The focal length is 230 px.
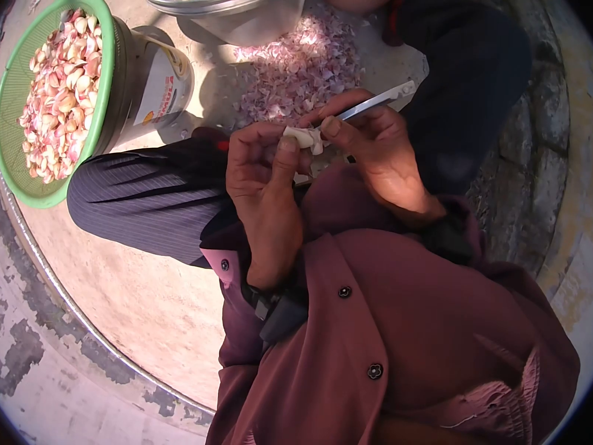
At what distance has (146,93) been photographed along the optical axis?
30.7cm

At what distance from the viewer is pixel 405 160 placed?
187 millimetres

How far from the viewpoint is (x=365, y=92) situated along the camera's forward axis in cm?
17.6

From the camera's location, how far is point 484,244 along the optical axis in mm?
243

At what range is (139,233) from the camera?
0.231 meters

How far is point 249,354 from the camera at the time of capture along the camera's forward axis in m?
0.258

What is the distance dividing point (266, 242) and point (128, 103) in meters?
0.328

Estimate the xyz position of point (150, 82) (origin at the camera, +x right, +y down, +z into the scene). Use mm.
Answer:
(-275, -262, 304)

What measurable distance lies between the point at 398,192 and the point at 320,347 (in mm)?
152

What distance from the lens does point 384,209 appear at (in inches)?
9.60

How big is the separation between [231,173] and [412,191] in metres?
0.168

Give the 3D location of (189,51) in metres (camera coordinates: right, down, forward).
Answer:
(-0.305, -0.488, 0.463)

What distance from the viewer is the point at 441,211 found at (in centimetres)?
21.3

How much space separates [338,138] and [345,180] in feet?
0.385

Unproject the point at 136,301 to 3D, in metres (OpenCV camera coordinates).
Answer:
(-0.861, 0.443, 0.958)

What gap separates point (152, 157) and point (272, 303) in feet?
0.828

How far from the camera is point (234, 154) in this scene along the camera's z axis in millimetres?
191
